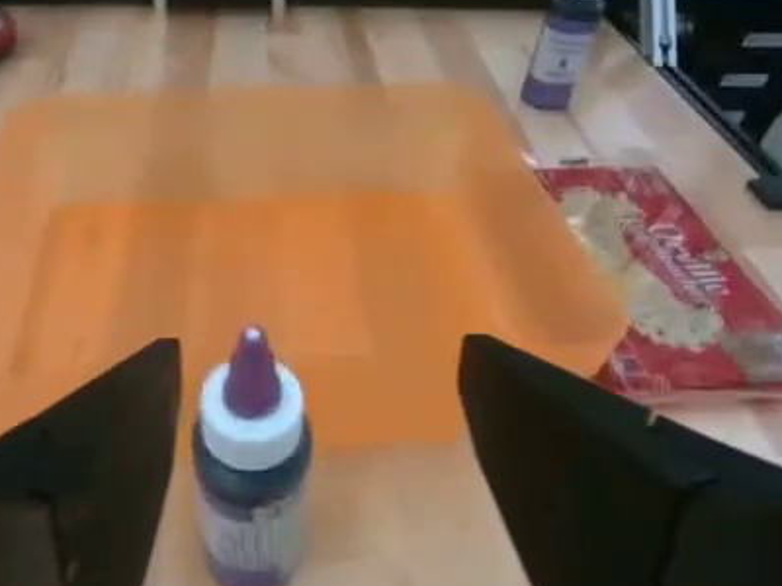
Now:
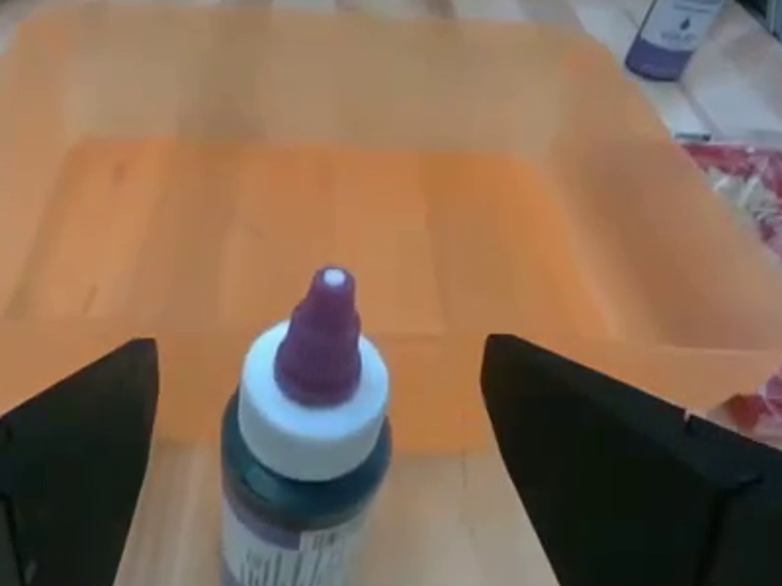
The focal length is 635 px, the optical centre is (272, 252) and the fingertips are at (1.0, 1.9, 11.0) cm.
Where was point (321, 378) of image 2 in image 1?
[254, 400]
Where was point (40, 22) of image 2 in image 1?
[19, 115]
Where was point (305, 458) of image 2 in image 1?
[249, 455]
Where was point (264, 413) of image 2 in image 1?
[218, 426]
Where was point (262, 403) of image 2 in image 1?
[216, 420]
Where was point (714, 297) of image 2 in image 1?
[570, 302]
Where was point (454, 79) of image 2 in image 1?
[370, 133]
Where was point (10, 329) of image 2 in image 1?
[16, 382]
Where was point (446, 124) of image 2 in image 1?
[367, 168]
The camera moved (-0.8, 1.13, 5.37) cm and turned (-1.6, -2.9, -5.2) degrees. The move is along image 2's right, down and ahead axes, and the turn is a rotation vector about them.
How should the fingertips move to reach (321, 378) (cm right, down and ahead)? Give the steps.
Match in image 1: (254, 400)
Lens distortion: small
With the camera's turn undone = (254, 400) rotated by (1.6, 2.9, 5.2) degrees = (274, 381)
Parallax in x = 274 - 321 = -47 px
Pixels from centre = 274 - 272 = 2 px
Depth = (focal length * move right - pixels from centre * move ahead) / parallax = (635 * (-0.8) - 2 * 5.37) / (-47) = (-508 - 10.74) / (-47) = -518.74 / (-47) = 11.0 cm
Right of the camera = (x - centre x) * depth / focal length = (321 - 272) * 11.0 / 635 = 0.8 cm
Down from the camera = (y - centre y) * depth / focal length = (378 - 252) * 11.0 / 635 = 2.2 cm
Offset = (right, down, depth) - fingertips = (0.8, 2.2, 11.0) - (1.0, 1.9, 11.0) = (-0.2, 0.3, 0.0) cm
Between the fingers? yes
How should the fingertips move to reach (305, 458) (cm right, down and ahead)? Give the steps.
Match in image 1: (249, 455)
Lens distortion: small
With the camera's turn undone = (249, 455) rotated by (1.6, 2.9, 5.2) degrees = (264, 434)
Parallax in x = 264 - 305 = -41 px
Pixels from centre = 264 - 272 = -8 px
Depth = (focal length * move right - pixels from centre * move ahead) / parallax = (635 * (-0.8) - (-8) * 5.37) / (-41) = (-508 - (-42.96)) / (-41) = -465.04 / (-41) = 11.3 cm
Right of the camera = (x - centre x) * depth / focal length = (305 - 272) * 11.3 / 635 = 0.6 cm
Down from the camera = (y - centre y) * depth / focal length = (458 - 252) * 11.3 / 635 = 3.7 cm
Offset = (right, down, depth) - fingertips = (0.6, 3.7, 11.3) - (1.0, 1.9, 11.0) = (-0.4, 1.8, 0.3) cm
Between the fingers? maybe
